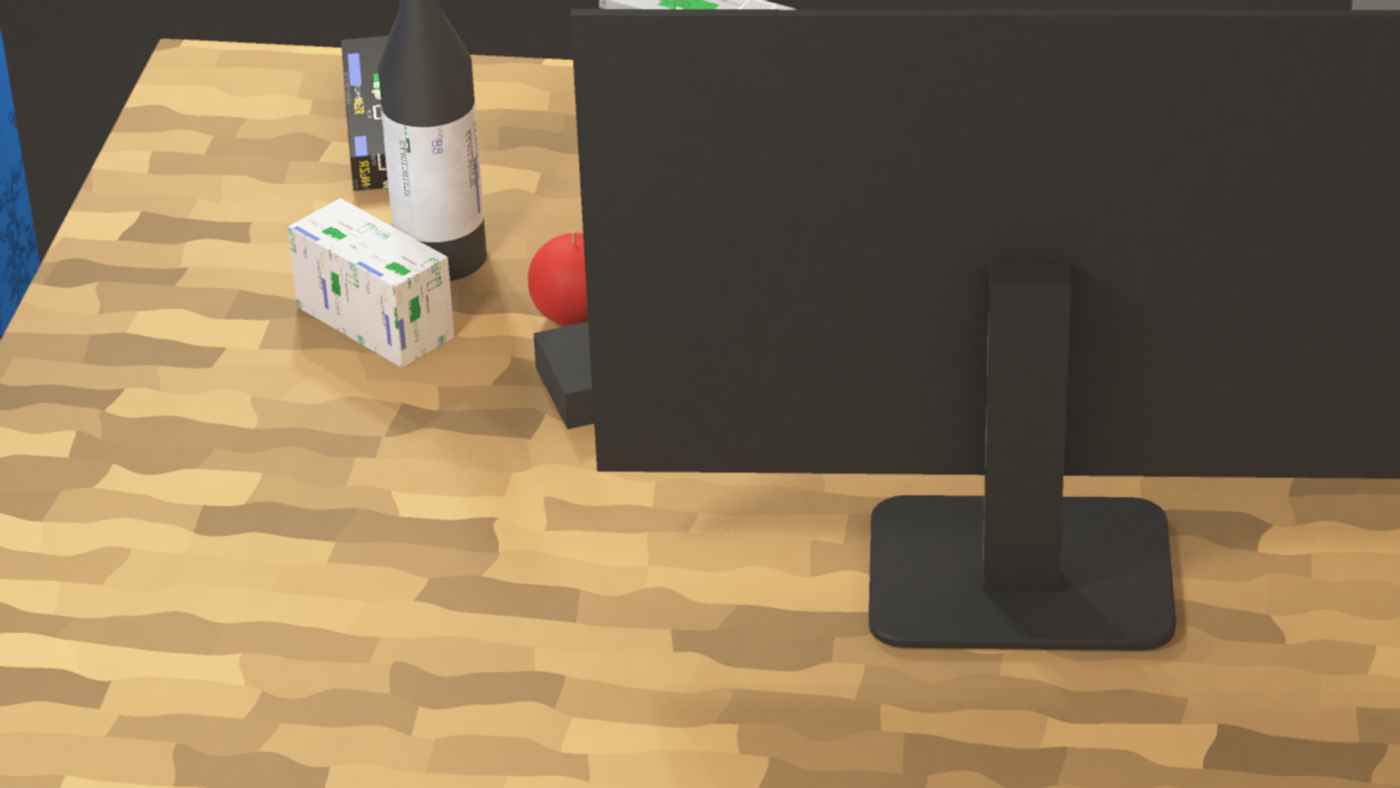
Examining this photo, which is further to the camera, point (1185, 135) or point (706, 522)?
point (706, 522)

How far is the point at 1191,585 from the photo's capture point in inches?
102.82

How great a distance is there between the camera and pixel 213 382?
285.3 centimetres

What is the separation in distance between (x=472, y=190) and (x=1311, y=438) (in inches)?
29.83

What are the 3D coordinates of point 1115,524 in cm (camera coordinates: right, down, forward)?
(30.8, 9.7, 265.6)

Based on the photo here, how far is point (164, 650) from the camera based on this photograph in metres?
2.587

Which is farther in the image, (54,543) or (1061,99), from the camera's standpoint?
(54,543)

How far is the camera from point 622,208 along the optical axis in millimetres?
2450

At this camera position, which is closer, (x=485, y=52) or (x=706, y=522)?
(x=706, y=522)

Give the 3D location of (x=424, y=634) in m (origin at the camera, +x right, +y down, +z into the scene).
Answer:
(-0.199, 0.174, 2.593)

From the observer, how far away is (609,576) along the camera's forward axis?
2.640m

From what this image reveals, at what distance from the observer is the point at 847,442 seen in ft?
8.391

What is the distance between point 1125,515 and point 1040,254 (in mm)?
293

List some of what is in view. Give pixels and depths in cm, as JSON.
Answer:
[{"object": "box", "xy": [371, 282], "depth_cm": 283.5}]

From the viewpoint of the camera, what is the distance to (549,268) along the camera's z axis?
9.379ft

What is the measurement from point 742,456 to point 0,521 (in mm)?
581

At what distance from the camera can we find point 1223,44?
7.707 feet

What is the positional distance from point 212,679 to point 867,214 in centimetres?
57.7
